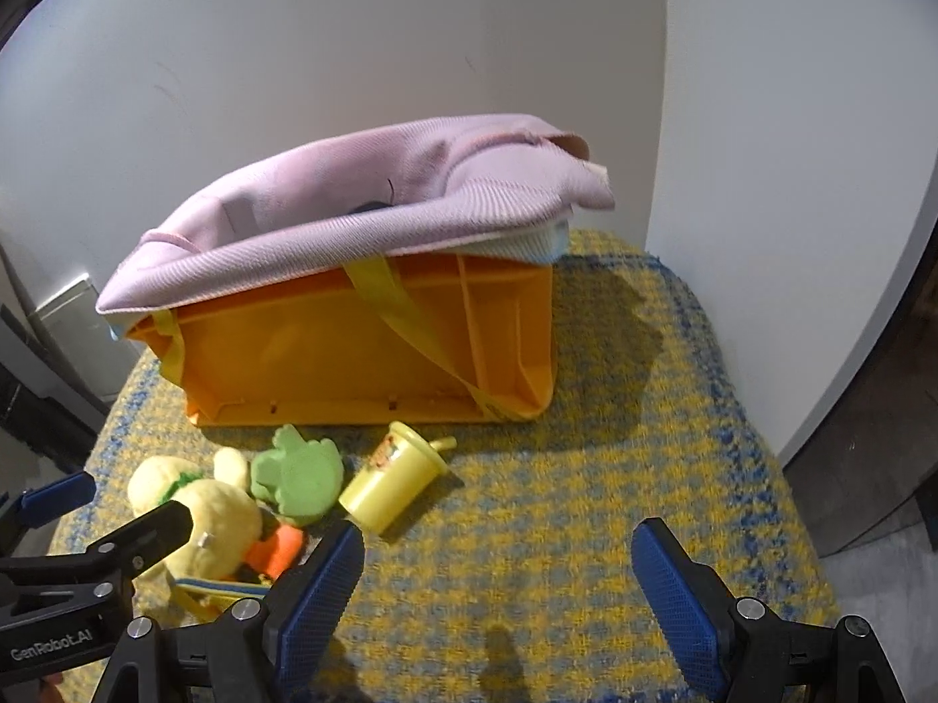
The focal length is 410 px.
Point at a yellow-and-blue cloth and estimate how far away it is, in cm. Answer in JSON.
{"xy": [592, 464], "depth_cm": 23.2}
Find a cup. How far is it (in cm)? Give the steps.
Pixel: (394, 484)
Edges: (369, 457), (421, 494)
Span in the image = sqrt((421 - 369)**2 + (494 - 457)**2) = 64 px
Actual span ~ 3.4 cm
Depth = focal length * actual span / span in the image = 410 * 3.4 / 64 = 21.8 cm
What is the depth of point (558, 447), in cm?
24.0
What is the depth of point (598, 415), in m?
0.251
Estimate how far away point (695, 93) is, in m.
0.254
